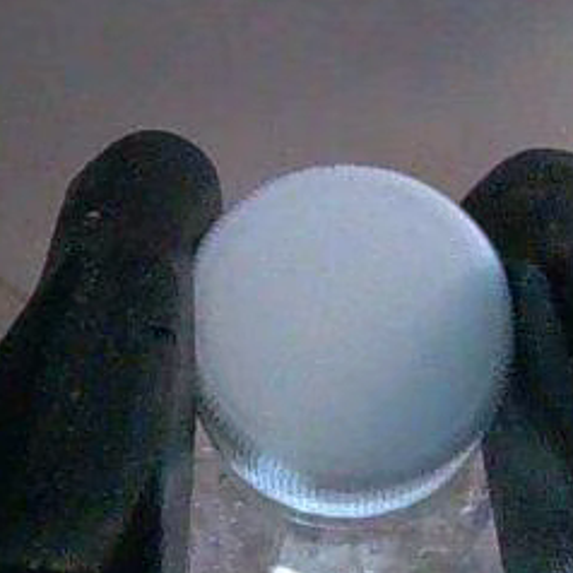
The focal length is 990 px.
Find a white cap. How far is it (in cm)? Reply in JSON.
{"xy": [350, 294], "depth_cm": 8.3}
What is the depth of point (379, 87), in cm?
66.3
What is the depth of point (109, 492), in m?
0.058
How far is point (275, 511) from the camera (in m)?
0.094
